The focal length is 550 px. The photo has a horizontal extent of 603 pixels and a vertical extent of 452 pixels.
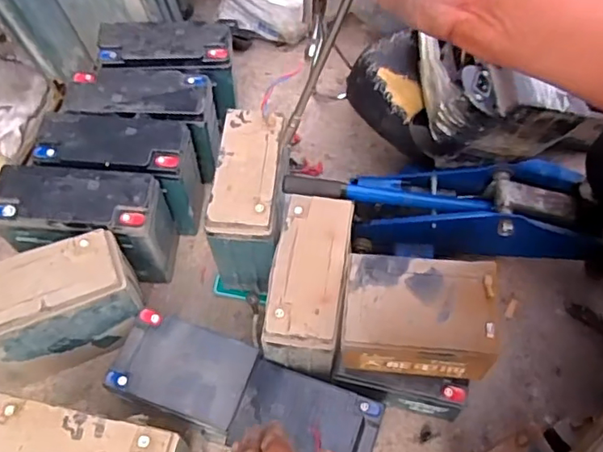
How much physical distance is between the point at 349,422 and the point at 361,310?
13.8 centimetres

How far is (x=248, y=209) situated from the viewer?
621 mm

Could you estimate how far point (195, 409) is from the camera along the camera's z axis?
1.963 feet

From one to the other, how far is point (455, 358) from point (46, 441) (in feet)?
1.275

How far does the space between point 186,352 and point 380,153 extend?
0.442m

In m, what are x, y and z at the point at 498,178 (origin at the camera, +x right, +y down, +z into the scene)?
(0.252, -0.061, 0.690)

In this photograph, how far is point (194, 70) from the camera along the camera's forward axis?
75.0 centimetres

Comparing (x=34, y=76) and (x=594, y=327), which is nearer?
(x=594, y=327)

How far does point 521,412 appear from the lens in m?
0.665

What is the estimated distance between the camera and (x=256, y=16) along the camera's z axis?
3.214ft

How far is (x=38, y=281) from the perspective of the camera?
58.9 cm

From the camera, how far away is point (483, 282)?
537 millimetres

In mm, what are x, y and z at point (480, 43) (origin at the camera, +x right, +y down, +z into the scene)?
(123, -126, 372)

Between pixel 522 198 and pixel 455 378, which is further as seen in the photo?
pixel 522 198

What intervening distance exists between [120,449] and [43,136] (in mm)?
386

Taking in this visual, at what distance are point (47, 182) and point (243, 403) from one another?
338 mm

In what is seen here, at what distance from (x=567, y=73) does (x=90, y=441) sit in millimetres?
503

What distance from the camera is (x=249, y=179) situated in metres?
0.638

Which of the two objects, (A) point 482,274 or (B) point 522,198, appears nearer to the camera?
(A) point 482,274

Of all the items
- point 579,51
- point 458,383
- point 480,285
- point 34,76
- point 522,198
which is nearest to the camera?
point 579,51

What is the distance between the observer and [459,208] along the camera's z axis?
2.220 feet

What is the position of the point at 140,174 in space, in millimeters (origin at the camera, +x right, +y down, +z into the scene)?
(-191, -61, 662)

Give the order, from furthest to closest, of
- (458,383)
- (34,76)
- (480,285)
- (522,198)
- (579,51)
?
(34,76)
(522,198)
(458,383)
(480,285)
(579,51)
